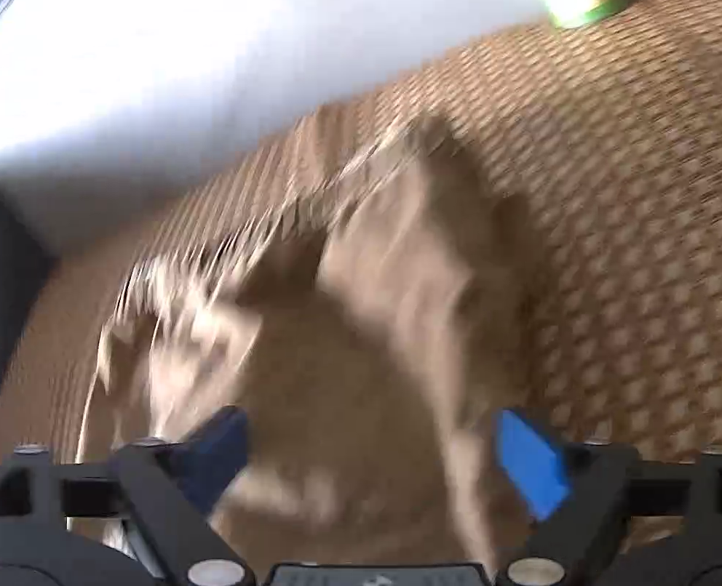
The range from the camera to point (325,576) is 59 millimeters.
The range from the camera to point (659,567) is 54 millimeters.
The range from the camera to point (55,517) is 66 millimeters.
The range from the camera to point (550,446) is 102 millimeters.
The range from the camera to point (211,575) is 58 millimeters.
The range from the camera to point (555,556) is 61 millimeters.
